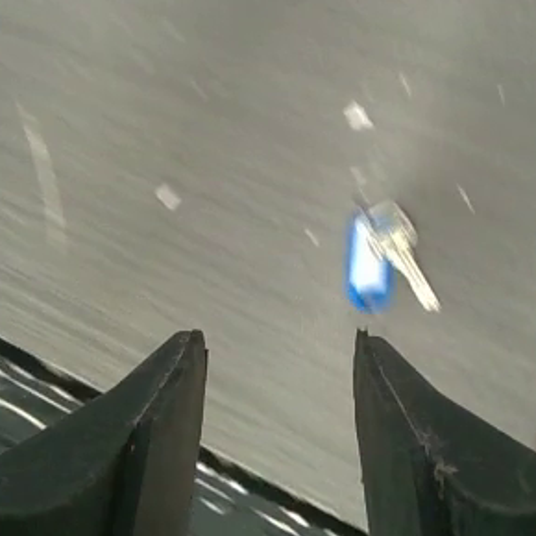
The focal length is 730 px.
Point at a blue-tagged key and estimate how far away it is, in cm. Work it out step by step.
Position in the image: (368, 272)
Endpoints: (370, 222), (370, 313)
Apparent size = 313 − 222 = 91 px
Real size ≈ 4.5 cm
Distance from the camera = focal length × real size / apparent size = 730 × 4.5 / 91 = 36.1 cm
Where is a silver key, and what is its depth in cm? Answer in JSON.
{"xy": [394, 235], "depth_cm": 35.5}
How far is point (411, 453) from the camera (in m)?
0.085
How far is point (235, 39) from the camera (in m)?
0.367
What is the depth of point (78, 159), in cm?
39.4
